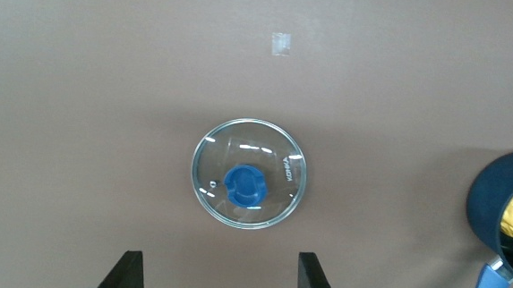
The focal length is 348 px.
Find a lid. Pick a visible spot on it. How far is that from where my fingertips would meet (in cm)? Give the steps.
Where the fingertips would meet: at (221, 265), depth ≈ 16.4 cm
Lid: at (249, 184), depth ≈ 46.6 cm
Ahead = object depth - fingertip depth = 46.6 - 16.4 = 30.2 cm
Right of the fingertips ≈ 1.9 cm
Down from the fingertips ≈ 0.5 cm
Total distance = sqrt(ahead^2 + right^2 + down^2) = sqrt(30.2^2 + 1.9^2 + 0.5^2) = 30.3 cm
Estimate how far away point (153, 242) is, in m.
0.557
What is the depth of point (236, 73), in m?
0.493
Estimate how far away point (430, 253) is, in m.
0.519
